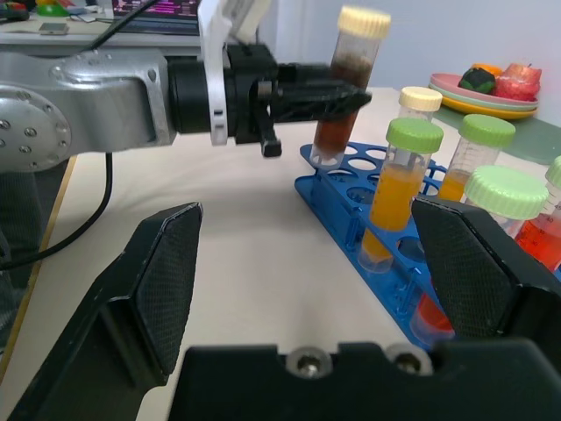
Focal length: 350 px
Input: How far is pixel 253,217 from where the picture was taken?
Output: 0.316 metres
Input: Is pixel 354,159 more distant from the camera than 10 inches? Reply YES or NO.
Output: YES
